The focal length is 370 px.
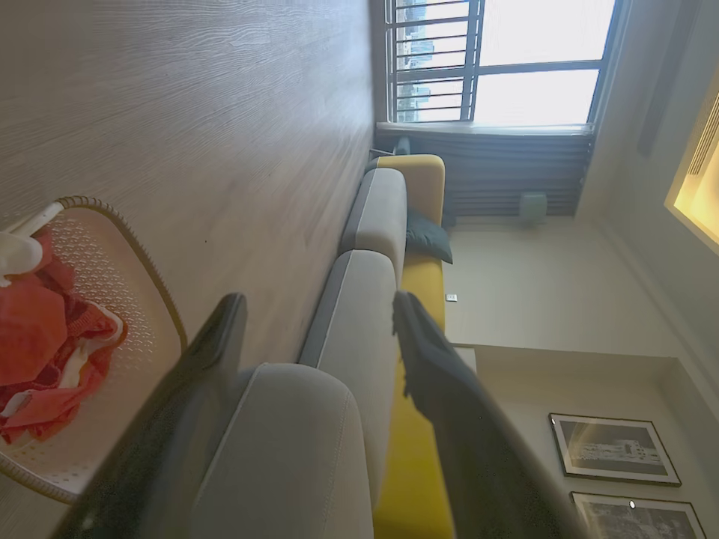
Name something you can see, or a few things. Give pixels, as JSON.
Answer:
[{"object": "barred window", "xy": [512, 59]}]

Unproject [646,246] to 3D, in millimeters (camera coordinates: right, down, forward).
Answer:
(2453, -198, 3271)

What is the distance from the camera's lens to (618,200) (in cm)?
361.3

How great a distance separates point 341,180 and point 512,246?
7.081 feet

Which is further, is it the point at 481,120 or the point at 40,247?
the point at 481,120

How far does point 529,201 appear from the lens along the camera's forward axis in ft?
12.16

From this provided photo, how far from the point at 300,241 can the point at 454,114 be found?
3096 mm

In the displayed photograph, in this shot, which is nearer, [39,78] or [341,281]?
[39,78]

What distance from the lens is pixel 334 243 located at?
207.5 cm

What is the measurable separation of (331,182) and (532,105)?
2.88 meters

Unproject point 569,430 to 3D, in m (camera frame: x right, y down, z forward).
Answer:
(1.384, 1.070, 2.534)

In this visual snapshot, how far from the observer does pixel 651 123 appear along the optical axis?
316.1cm

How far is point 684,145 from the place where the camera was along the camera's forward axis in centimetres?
284.5

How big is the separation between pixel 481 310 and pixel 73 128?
9.417ft

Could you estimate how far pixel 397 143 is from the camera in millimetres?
3692

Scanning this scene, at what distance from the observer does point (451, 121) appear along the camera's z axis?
386.9cm

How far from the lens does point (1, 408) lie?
0.33 metres

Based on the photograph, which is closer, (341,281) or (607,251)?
(341,281)
